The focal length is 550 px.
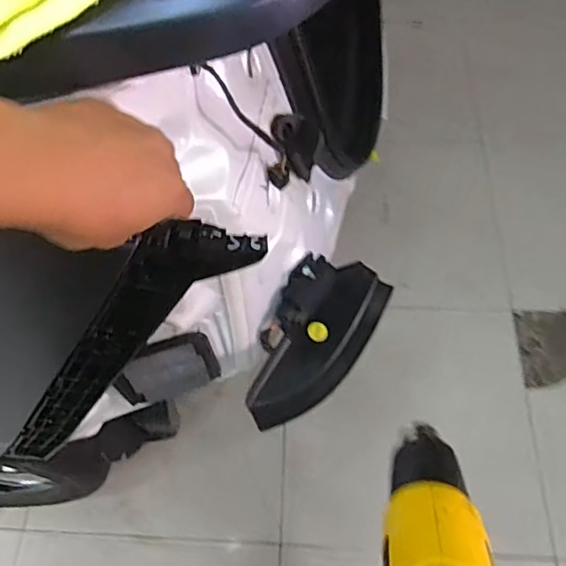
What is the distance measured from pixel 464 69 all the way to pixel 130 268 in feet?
7.191

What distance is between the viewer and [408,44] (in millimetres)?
1902

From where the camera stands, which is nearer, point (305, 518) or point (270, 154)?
point (270, 154)

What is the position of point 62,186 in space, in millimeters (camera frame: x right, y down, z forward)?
(-105, -46, 257)

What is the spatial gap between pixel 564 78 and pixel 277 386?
1.956m

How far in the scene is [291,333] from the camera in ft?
2.352

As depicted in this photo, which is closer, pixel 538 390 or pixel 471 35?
pixel 538 390

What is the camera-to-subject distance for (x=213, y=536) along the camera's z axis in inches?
49.63

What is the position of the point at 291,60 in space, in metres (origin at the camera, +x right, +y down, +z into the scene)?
(0.009, -0.238, 0.585)

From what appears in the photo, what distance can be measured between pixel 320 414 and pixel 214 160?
0.999 m

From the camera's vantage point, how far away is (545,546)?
3.990 feet

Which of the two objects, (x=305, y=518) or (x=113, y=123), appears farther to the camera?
(x=305, y=518)

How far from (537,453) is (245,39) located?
1.254m

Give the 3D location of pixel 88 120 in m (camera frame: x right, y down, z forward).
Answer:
(-0.099, -0.082, 0.274)

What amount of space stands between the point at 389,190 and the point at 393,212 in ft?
0.242

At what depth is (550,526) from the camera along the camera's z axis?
121.7 cm

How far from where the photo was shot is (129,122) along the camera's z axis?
29.9 centimetres

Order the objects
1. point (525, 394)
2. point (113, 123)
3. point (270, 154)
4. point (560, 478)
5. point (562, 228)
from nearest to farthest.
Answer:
1. point (113, 123)
2. point (270, 154)
3. point (560, 478)
4. point (525, 394)
5. point (562, 228)

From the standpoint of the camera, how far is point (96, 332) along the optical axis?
46.7cm

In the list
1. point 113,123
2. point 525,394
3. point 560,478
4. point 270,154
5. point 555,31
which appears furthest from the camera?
point 555,31

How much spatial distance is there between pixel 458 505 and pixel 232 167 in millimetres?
312

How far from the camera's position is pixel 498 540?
1282 millimetres

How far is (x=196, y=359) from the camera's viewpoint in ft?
2.194
